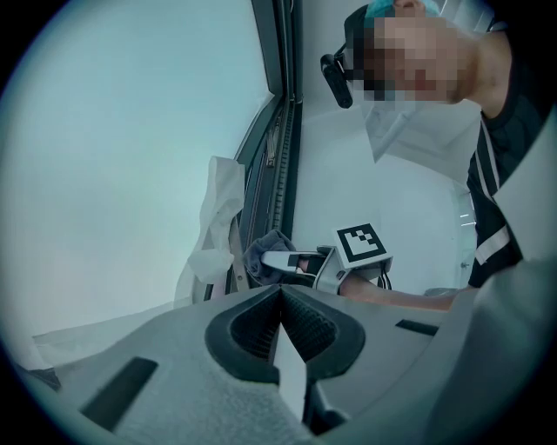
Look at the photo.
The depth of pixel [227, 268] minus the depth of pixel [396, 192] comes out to -158 millimetres.
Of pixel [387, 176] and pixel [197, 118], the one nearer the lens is pixel [197, 118].
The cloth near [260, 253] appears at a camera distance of 231 millimetres.
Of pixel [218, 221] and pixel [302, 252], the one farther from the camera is pixel [218, 221].
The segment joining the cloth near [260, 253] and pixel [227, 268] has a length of 78 millimetres.
